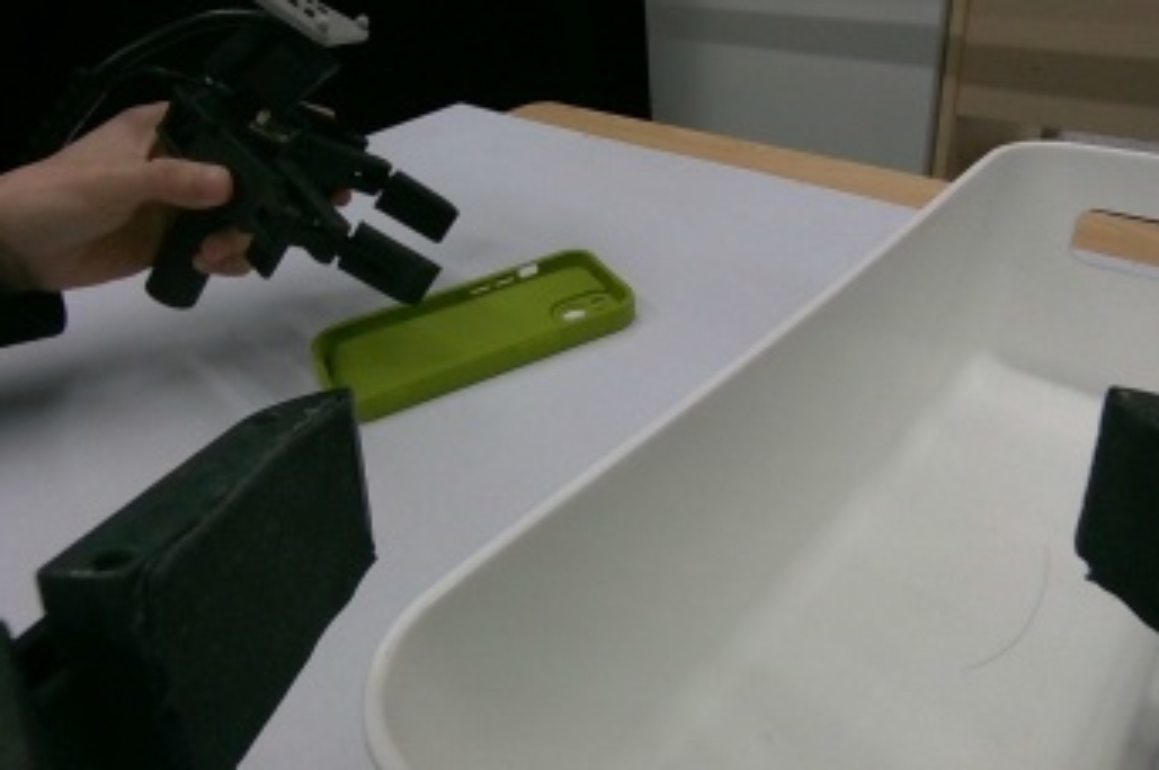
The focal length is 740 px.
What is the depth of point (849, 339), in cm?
21.0
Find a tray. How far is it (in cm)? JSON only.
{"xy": [792, 596], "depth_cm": 22.5}
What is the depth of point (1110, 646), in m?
0.20
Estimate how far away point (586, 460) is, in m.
0.29
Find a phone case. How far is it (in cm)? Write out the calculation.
Pixel: (403, 356)
Edge pixels: (321, 383), (622, 282)
Apparent size = √((622 − 321)² + (383 − 282)²) = 317 px
Physical size ≈ 15.4 cm
Depth = focal length × physical size ÷ apparent size = 740 × 15.4 ÷ 317 = 35.9 cm
